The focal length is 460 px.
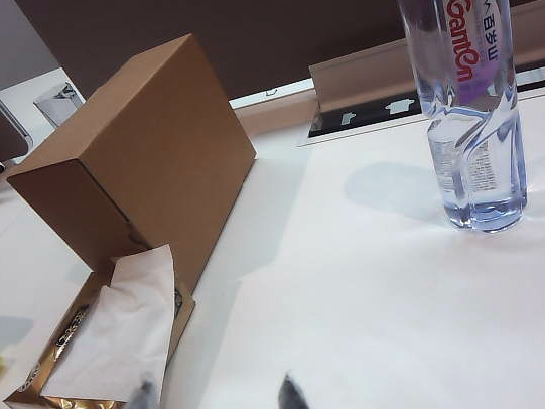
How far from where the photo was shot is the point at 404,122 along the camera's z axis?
1.760ft

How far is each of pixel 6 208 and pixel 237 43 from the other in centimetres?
51.5

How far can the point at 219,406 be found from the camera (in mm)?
342

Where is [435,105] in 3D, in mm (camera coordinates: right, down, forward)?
(111, -68, 315)

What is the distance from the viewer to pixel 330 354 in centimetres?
34.0

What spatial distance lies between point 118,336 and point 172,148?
183 mm

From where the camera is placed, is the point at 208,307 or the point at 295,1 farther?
the point at 295,1

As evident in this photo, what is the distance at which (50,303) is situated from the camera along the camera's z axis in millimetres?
535

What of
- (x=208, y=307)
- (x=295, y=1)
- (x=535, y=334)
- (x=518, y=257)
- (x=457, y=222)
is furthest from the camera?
(x=295, y=1)

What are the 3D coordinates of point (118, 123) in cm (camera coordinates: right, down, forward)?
(-13.0, -6.9, 38.6)

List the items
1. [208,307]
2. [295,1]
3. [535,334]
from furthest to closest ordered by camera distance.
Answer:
[295,1] → [208,307] → [535,334]

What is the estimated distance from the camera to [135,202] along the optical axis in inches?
15.36

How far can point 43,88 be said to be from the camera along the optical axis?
1467 mm

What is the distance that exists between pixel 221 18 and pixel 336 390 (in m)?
0.52

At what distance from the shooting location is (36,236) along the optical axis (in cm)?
68.8

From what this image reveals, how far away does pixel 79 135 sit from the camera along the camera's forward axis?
1.271ft

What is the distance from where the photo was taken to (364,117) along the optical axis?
58.0cm

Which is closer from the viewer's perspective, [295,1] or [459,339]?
[459,339]

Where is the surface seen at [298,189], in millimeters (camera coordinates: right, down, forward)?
(29, -16, 514)

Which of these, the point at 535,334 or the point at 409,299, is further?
the point at 409,299

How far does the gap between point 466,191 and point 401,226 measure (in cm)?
7.1

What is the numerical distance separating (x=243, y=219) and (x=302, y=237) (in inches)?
3.50

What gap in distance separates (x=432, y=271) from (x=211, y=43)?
478 mm
